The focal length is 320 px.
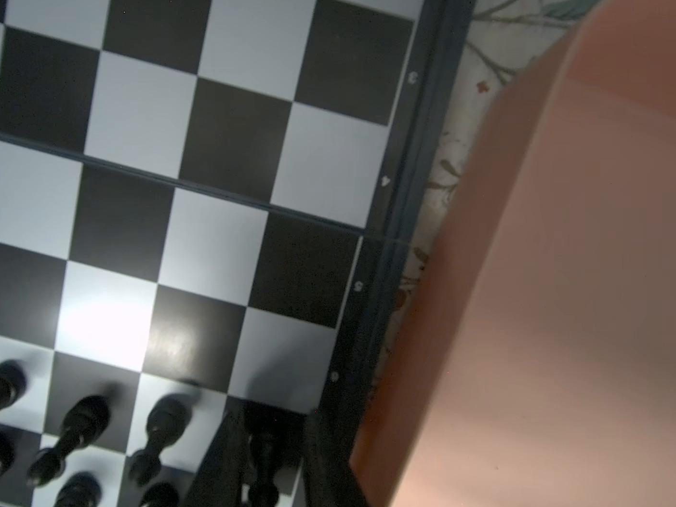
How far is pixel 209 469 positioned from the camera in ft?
0.220

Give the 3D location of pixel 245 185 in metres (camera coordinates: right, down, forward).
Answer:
(-0.027, -0.018, 0.089)

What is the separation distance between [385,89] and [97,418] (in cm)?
12.3

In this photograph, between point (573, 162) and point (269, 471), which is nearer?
point (269, 471)

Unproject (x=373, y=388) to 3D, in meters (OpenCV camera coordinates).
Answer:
(0.011, 0.046, 0.126)

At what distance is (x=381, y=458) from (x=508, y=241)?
3.08 inches

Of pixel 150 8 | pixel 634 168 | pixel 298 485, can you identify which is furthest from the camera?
pixel 634 168

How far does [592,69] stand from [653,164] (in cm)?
3.8

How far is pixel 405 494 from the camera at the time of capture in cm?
13.1

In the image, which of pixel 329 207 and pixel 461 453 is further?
pixel 461 453

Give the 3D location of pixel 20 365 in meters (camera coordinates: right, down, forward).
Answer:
(-0.097, 0.033, 0.084)

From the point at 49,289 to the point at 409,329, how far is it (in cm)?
11.2

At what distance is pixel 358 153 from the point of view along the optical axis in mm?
93

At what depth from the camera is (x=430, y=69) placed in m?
0.092

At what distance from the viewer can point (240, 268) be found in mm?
92

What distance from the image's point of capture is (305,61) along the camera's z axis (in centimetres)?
8.7

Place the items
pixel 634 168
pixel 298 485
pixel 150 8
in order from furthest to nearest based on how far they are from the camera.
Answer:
pixel 634 168, pixel 298 485, pixel 150 8

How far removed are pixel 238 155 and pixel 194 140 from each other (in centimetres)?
1.3

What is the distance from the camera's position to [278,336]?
0.317 ft

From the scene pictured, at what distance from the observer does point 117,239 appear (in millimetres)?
84

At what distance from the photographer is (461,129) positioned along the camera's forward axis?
0.119 meters

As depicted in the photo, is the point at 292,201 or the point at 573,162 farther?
the point at 573,162

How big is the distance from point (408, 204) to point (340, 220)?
1.9 centimetres
